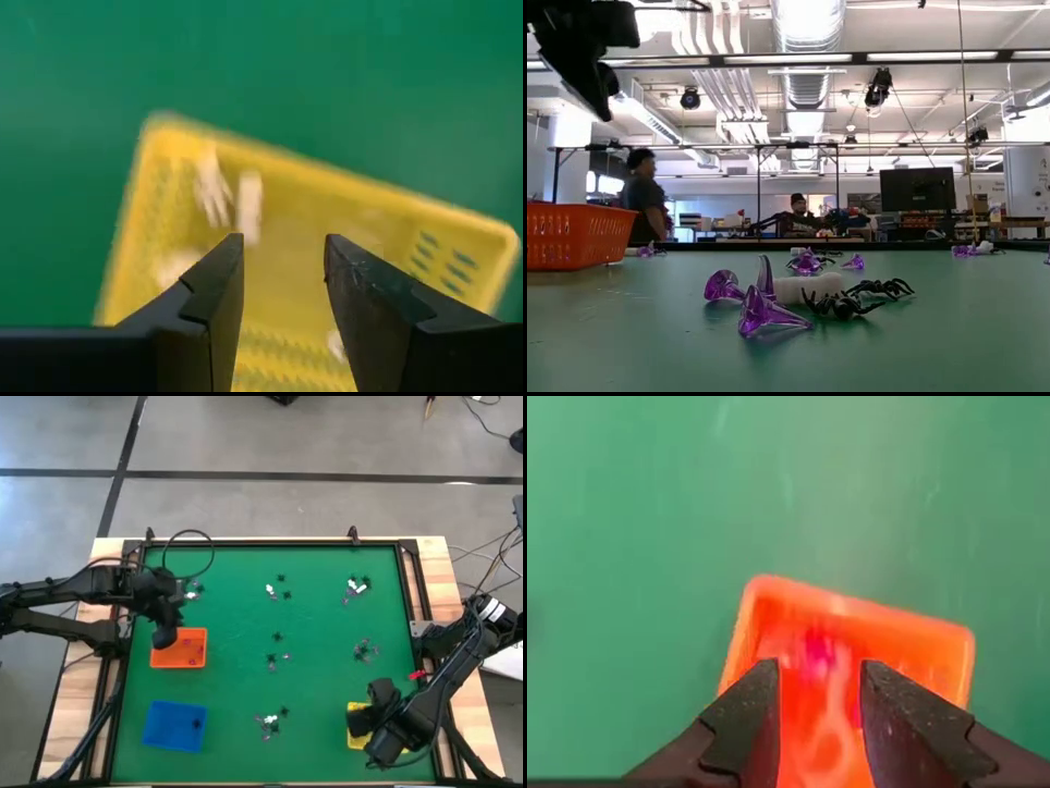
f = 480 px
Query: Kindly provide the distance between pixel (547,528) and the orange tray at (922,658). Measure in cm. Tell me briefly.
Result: I'd say 22 cm.
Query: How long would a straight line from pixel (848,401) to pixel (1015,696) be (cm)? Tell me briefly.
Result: I get 21 cm.
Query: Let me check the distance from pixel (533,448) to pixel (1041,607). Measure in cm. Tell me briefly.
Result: My estimate is 32 cm.
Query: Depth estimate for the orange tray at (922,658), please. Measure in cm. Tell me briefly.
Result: Around 26 cm.
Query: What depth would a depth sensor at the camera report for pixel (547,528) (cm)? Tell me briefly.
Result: The depth is 27 cm.
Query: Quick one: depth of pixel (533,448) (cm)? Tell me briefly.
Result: Maybe 27 cm.
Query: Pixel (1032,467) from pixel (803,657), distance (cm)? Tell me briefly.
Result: Around 20 cm.
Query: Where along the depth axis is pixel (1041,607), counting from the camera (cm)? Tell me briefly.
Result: 30 cm or so.
